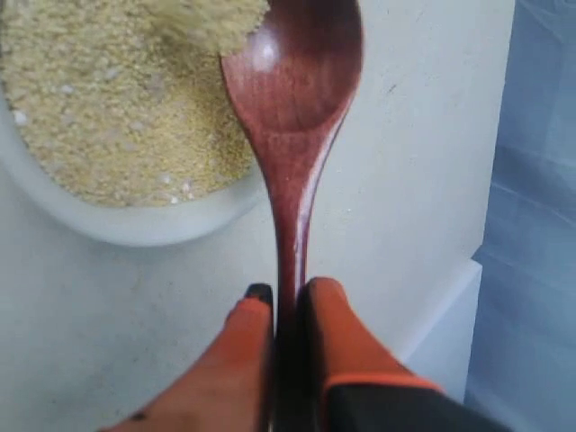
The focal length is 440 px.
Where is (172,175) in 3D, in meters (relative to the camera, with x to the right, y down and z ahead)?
(-0.041, -0.008, 0.159)

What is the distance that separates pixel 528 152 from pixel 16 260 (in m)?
0.65

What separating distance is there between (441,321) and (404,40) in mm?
559

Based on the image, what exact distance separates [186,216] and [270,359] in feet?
0.27

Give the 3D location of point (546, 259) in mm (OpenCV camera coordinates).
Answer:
(429, 102, 741)

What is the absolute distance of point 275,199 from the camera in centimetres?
11.2

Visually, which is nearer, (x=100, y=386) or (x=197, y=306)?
(x=100, y=386)

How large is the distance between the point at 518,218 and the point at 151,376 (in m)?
0.65

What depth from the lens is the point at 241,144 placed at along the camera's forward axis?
17.9 centimetres

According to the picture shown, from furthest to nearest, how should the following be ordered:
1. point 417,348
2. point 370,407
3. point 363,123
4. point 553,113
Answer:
point 417,348 > point 553,113 > point 363,123 > point 370,407

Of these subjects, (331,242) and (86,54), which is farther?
(331,242)

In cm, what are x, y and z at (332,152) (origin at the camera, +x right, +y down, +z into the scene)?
(3.1, -3.1, 30.4)

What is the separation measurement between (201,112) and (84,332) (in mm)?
132

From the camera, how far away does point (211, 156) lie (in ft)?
0.56

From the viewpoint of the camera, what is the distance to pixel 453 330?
828 mm

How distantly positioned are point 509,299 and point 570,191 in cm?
31.2

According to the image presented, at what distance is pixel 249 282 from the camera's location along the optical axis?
0.993ft

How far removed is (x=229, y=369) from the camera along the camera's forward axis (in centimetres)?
7.6

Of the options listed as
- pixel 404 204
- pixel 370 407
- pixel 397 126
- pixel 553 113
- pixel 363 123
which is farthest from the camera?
pixel 553 113

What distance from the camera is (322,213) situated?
1.083ft

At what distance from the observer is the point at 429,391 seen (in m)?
0.07

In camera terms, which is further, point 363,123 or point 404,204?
point 404,204

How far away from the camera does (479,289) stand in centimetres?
81.9
